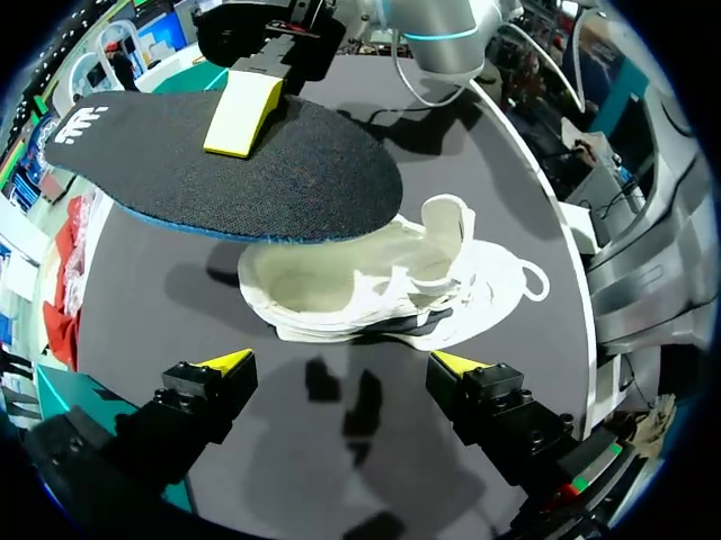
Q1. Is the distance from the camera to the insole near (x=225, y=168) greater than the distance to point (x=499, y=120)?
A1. No.

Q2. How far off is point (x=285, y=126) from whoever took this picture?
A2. 9.7 cm.

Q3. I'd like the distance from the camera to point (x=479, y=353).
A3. 23.8 cm.

